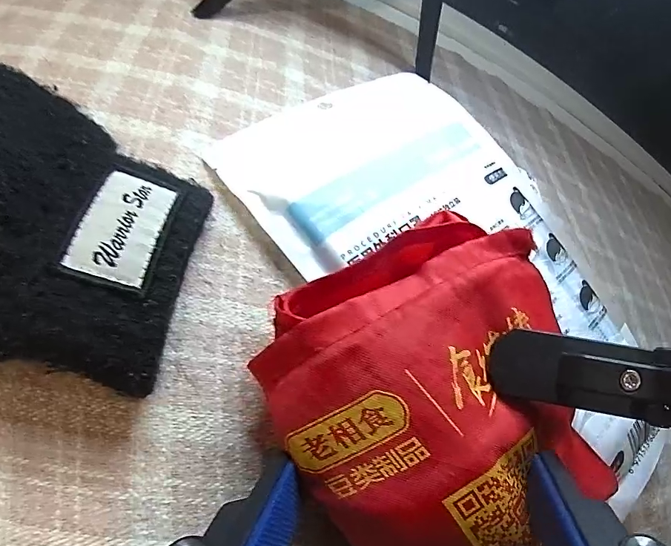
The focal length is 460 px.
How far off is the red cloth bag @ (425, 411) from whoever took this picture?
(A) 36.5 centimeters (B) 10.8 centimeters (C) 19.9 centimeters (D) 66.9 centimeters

B

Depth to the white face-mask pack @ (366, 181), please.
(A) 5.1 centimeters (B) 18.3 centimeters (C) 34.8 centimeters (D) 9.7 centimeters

B

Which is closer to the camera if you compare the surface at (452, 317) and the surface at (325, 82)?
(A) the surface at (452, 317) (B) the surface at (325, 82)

A

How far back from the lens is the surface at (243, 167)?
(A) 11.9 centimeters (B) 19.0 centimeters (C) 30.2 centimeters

B

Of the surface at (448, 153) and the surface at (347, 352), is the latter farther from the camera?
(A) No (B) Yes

A

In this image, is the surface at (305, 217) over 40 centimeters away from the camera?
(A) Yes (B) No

B

